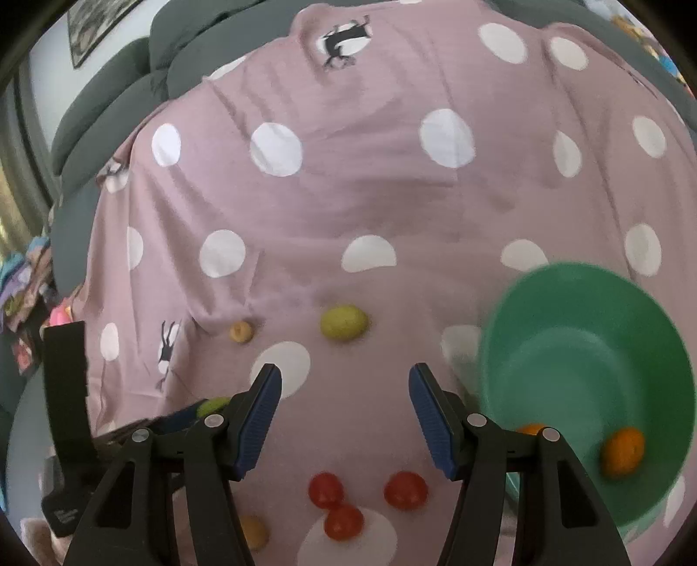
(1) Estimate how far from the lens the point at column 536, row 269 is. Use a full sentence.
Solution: The point at column 536, row 269 lies at roughly 168 mm from the camera.
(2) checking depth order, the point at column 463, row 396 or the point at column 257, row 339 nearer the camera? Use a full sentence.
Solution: Between the point at column 463, row 396 and the point at column 257, row 339, the lens is nearest to the point at column 463, row 396.
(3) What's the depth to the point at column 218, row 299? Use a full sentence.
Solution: The range from the camera to the point at column 218, row 299 is 310 mm.
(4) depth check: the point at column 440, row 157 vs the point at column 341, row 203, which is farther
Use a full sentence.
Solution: Between the point at column 440, row 157 and the point at column 341, row 203, the object deeper in the scene is the point at column 341, row 203.
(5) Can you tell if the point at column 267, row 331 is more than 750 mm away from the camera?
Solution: no
